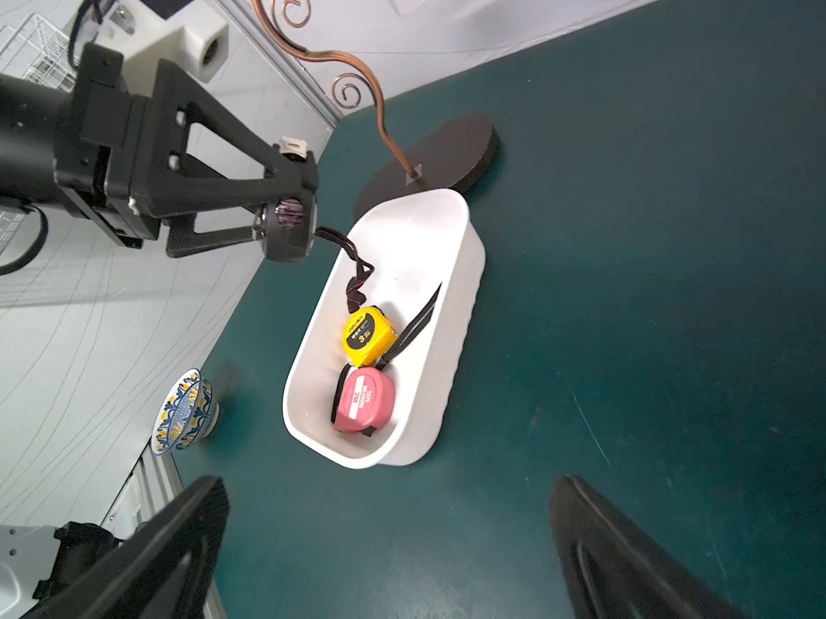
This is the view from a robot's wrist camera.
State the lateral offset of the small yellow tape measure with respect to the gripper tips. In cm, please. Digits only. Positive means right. -0.9
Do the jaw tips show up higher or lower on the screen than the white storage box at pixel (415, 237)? lower
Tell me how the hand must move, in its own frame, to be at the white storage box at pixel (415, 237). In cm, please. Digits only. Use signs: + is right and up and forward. [+4.3, -3.2, +34.1]
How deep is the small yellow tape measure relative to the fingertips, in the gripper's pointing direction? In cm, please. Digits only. 24.9
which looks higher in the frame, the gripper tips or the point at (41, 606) the gripper tips
